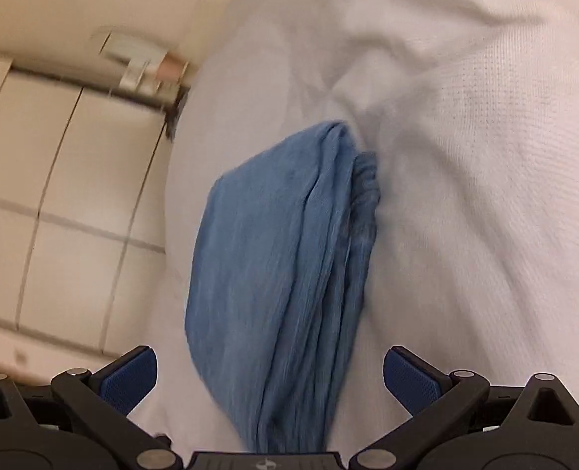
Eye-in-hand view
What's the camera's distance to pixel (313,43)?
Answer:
~1.1 ft
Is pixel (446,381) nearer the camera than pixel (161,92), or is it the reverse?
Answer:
Pixel (446,381)
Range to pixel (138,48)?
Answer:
~5.4 ft
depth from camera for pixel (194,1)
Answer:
~3.9 ft
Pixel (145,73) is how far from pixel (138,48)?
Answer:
~0.9 ft
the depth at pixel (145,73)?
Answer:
~6.3 ft
